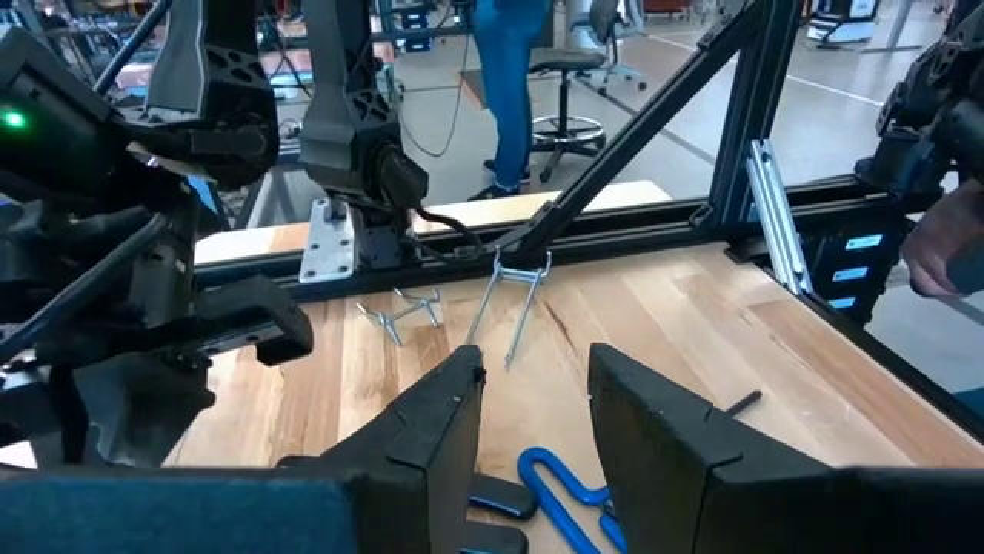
how far the blue-handled hex key seen at (x=554, y=480) from gripper fingers
Tell me briefly.
22.0 cm away.

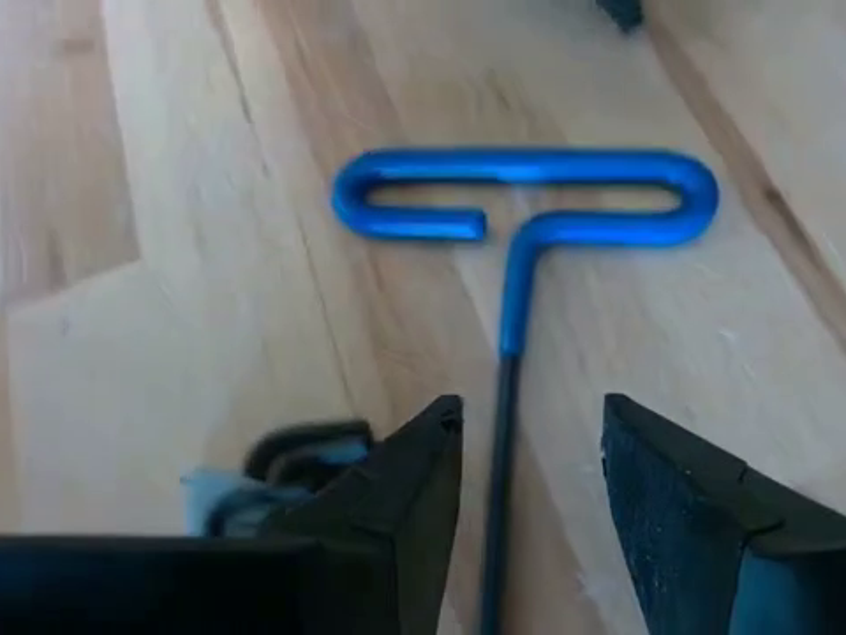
how far the blue-handled hex key seen at (x=527, y=166) from gripper fingers
Tell me briefly.
7.9 cm away.

